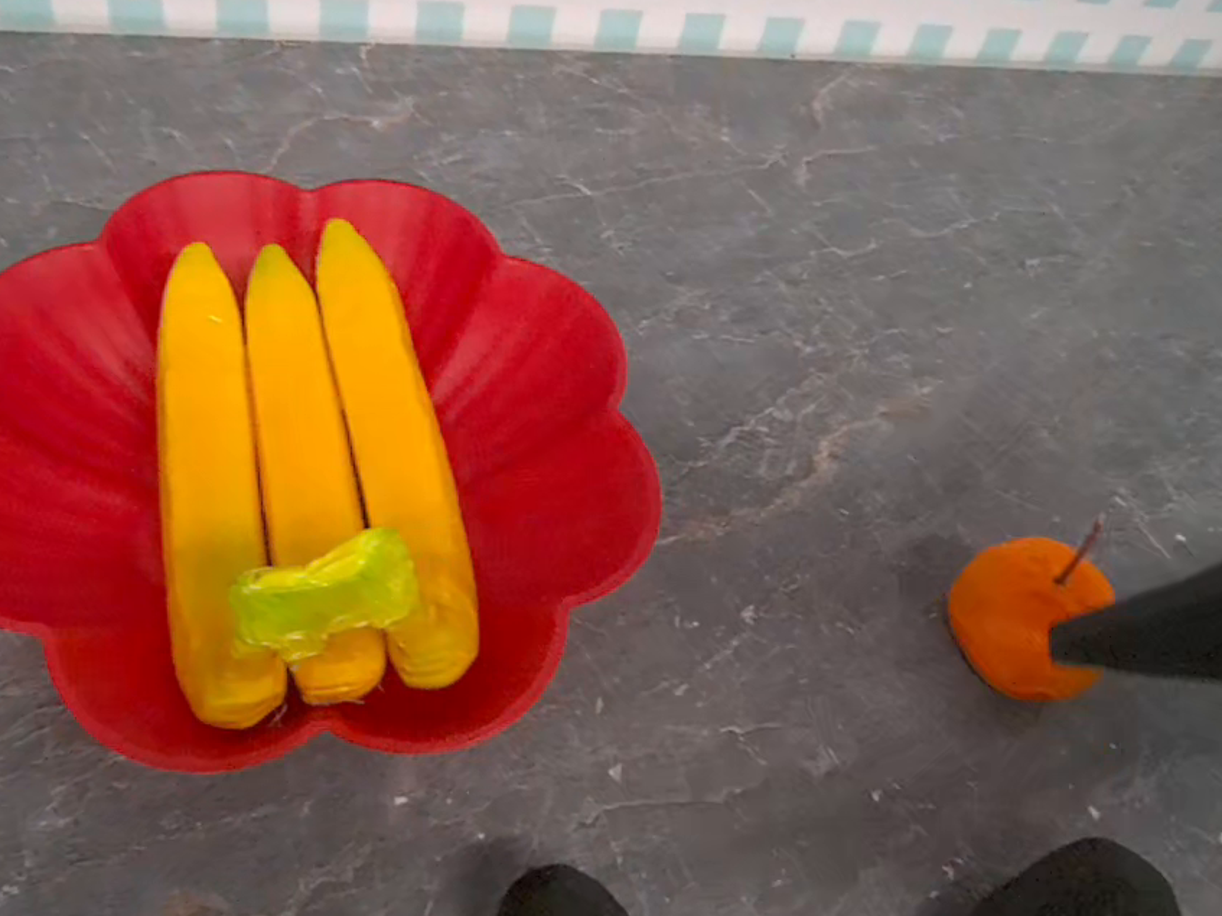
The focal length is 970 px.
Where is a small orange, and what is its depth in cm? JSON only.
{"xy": [1006, 603], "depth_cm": 37.1}
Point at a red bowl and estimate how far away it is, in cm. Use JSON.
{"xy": [35, 489], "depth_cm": 33.7}
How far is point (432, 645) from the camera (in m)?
0.292
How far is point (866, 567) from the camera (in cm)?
41.5
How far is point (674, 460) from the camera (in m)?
0.430
